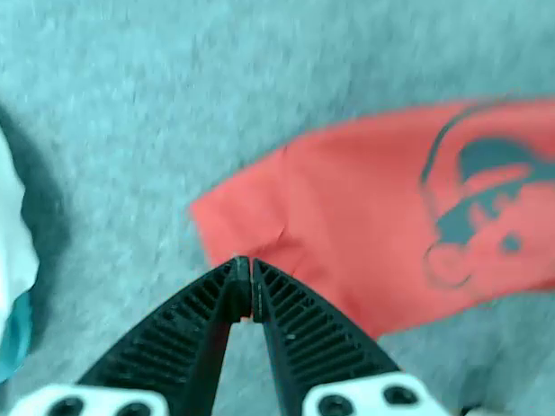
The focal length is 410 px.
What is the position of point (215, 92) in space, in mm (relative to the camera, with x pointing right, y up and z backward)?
(-46, 84, -298)

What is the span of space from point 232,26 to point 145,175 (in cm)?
12.8

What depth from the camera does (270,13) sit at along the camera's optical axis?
0.999 ft

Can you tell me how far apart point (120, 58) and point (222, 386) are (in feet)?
0.808

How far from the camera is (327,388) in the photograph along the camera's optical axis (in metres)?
0.077

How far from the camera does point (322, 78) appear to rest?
306mm

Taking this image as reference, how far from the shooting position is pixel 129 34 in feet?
0.960

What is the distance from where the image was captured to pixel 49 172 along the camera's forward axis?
0.284 metres

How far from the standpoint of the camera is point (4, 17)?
285mm

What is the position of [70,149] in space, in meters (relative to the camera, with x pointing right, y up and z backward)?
(-0.146, 0.041, -0.286)

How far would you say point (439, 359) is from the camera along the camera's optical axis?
31.0 centimetres

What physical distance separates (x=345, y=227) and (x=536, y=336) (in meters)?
0.174

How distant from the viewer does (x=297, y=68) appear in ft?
0.999

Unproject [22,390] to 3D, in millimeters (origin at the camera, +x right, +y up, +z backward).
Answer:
(-177, -127, -280)

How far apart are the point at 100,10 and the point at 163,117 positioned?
3.53 inches

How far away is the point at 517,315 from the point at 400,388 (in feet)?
0.955

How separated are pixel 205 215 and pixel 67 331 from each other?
125mm

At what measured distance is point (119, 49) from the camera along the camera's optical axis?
292 mm
